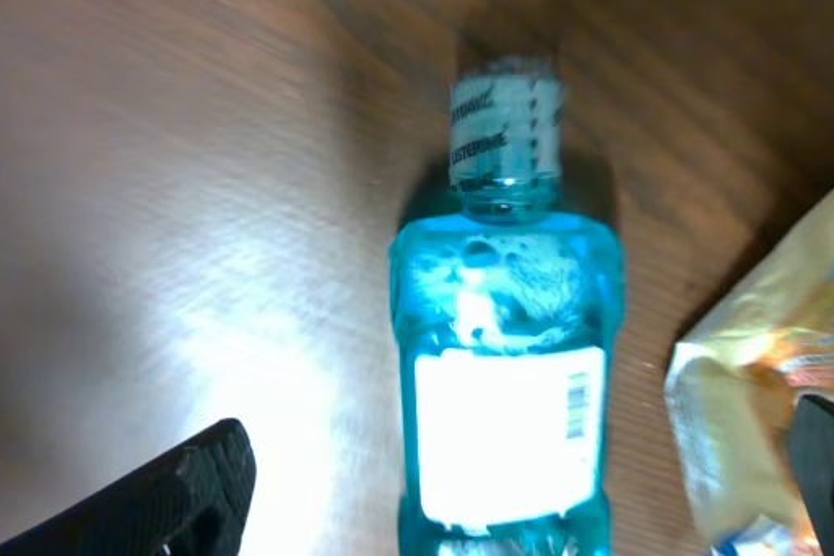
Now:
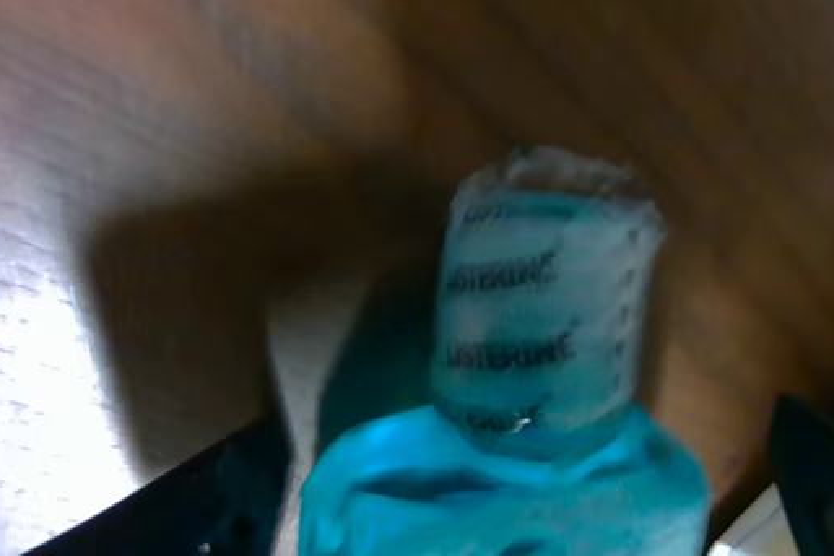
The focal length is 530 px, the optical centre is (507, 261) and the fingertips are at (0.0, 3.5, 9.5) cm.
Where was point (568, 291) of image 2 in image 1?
[499, 110]
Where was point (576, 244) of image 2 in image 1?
[500, 86]
